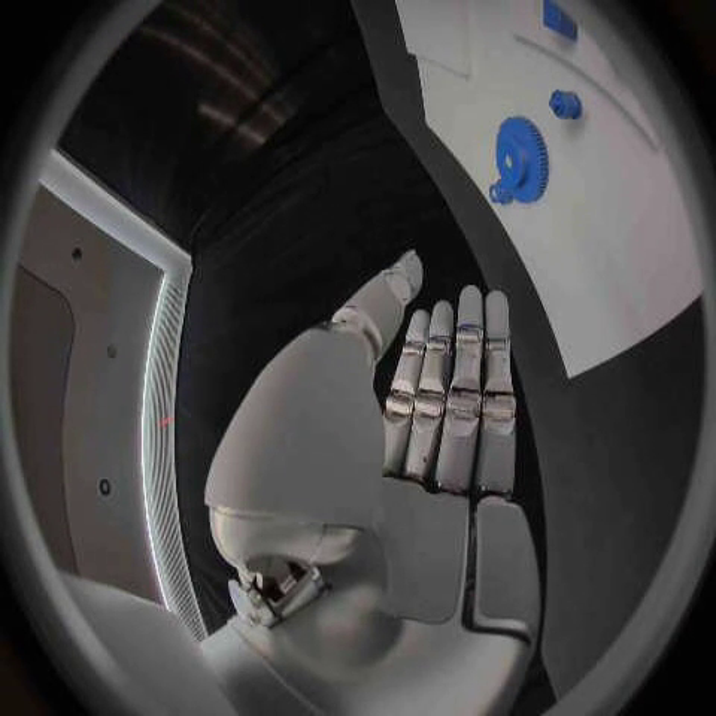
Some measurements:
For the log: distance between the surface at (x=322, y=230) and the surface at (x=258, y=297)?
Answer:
39.5 centimetres
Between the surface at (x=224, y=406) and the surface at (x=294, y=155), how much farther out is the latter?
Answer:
20.4 centimetres
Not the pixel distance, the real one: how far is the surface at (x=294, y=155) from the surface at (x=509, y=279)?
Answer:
144.6 centimetres
